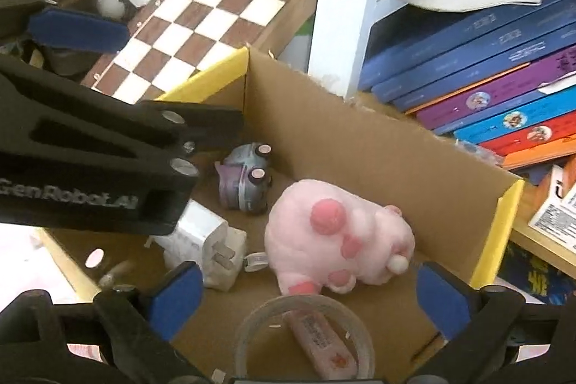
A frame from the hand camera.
<question>If you measured the pink plush with a tape, what would you get along its longest side in centimeters? A rough figure will do. Answer in a sentence.</question>
<answer>The longest visible dimension of the pink plush is 11 cm.</answer>
<question>How much is the width of the pink plush in centimeters? A rough figure will do. Answer in a sentence.</question>
<answer>Measured across, the pink plush comes to 7 cm.</answer>
<question>Which one is less deep in the scene, the pink plush or the cardboard box? Answer in a sentence.</question>
<answer>In the depth comparison of the pink plush and the cardboard box, the closer one is the pink plush.</answer>
